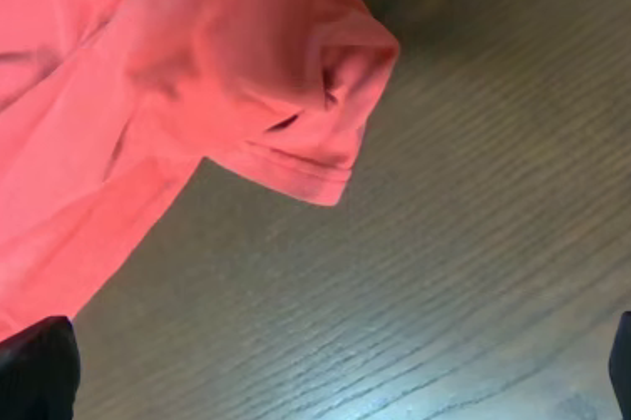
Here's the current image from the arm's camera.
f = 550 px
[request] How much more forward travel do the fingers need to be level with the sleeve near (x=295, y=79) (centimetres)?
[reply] Roughly 15.2 cm.
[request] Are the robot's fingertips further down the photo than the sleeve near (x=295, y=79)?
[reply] Yes.
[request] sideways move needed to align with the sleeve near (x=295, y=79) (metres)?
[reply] Around 0.020 m left.
